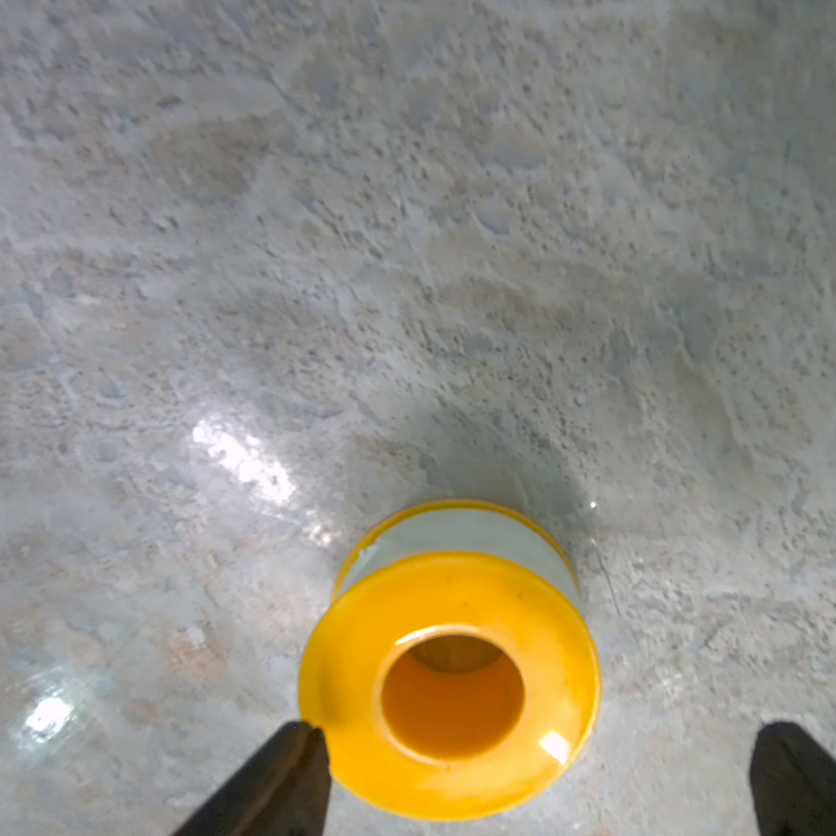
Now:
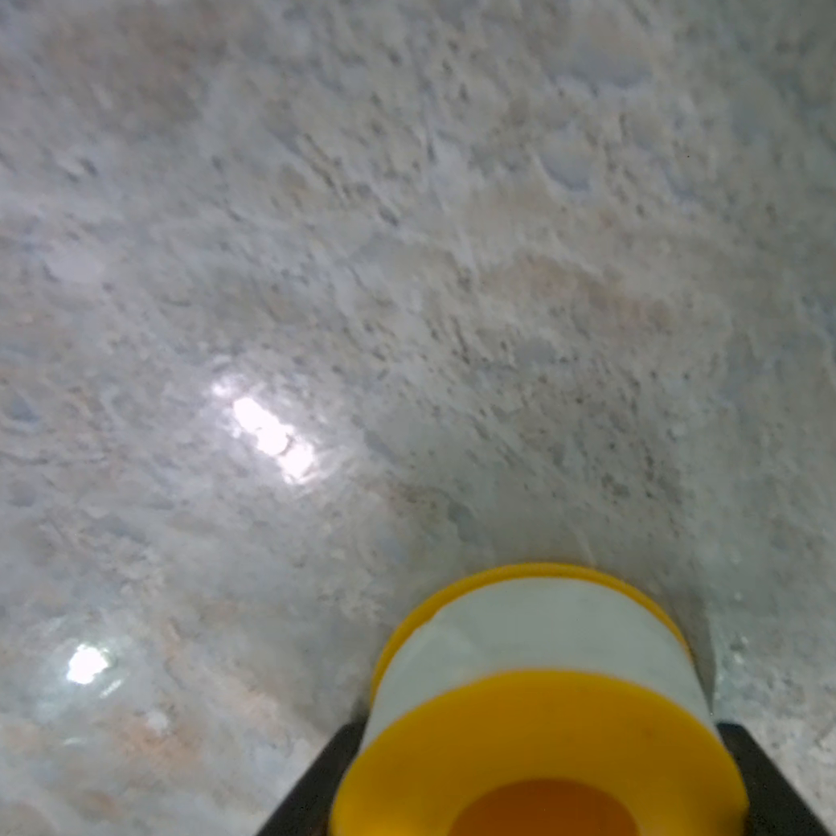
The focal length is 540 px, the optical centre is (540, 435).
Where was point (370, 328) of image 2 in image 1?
[362, 328]
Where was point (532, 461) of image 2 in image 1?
[478, 423]
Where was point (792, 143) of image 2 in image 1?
[642, 203]
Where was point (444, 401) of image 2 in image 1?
[414, 380]
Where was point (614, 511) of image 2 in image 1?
[539, 459]
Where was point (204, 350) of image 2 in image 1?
[246, 345]
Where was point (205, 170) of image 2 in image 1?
[251, 224]
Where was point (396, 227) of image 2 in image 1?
[380, 259]
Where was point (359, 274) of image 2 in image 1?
[355, 291]
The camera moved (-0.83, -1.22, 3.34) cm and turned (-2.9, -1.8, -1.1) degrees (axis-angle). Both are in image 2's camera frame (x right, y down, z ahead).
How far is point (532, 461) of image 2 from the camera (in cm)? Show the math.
Same point in image 1: (478, 423)
Lens distortion: small
With the camera's turn undone = (478, 423) rotated by (2.9, 1.8, 1.1) degrees = (496, 395)
Parallax in y = 395 − 461 = -66 px
Pixels from centre = 395 − 435 = -40 px
Depth = (focal length × move down − pixels from centre × move ahead) / parallax = (540 × (-1.22) − (-40) × 3.34) / (-66) = (-658.8 − (-133.6)) / (-66) = -525.2 / (-66) = 8.0 cm
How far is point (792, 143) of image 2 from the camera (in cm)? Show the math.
Same point in image 1: (642, 203)
Lens distortion: small, but non-square pixels can throw off triangulation
Depth by eye ≈ 6.9 cm
